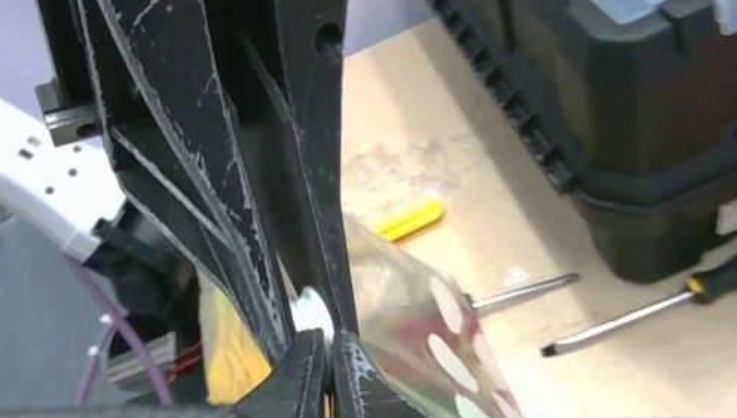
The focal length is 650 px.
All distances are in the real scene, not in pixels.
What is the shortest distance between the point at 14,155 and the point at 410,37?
42.8cm

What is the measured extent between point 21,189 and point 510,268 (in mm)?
337

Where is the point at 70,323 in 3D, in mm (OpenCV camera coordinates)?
(-274, 105, 583)

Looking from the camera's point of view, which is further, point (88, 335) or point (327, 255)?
point (88, 335)

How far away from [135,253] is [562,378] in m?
0.286

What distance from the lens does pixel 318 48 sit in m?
0.144

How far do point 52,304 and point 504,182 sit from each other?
43.7 centimetres

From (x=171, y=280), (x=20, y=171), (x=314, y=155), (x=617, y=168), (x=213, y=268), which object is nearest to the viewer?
(x=314, y=155)

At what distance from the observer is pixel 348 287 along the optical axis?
156mm

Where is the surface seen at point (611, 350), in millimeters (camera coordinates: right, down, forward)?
(154, 89, 419)

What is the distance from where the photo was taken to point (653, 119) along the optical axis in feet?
1.027

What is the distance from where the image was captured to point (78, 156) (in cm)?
41.6

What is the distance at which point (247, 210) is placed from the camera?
0.147 metres

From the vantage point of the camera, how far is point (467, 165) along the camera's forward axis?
553 millimetres

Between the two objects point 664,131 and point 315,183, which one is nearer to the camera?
point 315,183

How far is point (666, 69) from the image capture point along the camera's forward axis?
29.5 cm

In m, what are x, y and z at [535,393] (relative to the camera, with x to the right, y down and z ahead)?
(0.105, 0.117, 0.418)

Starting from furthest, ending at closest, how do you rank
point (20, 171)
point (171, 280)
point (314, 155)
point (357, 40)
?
point (357, 40), point (171, 280), point (20, 171), point (314, 155)

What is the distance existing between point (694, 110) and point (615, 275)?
0.163 metres

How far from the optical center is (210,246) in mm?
175

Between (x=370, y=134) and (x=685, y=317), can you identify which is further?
(x=370, y=134)

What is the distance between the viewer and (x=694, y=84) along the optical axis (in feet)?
0.996

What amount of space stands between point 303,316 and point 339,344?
0.87 inches
